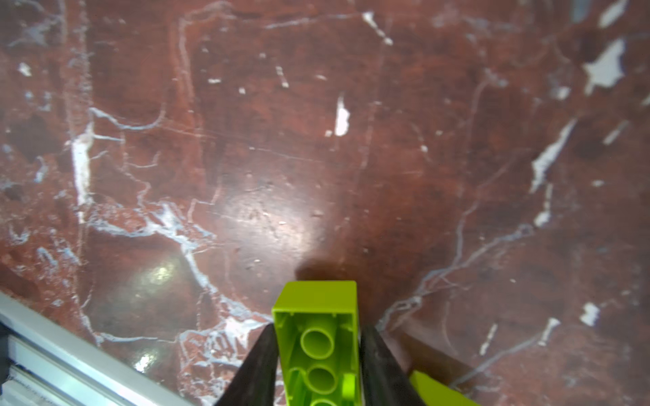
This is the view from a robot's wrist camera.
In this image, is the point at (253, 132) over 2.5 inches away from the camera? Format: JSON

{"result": true}

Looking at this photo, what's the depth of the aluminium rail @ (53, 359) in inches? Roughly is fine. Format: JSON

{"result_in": 7}

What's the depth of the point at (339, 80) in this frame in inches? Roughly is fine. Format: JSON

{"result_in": 3}

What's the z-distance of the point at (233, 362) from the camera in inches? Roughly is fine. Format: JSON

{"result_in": 5}

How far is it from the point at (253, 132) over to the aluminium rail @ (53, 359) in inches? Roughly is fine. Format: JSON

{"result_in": 9}

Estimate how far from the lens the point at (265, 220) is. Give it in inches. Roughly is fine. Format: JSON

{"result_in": 4}

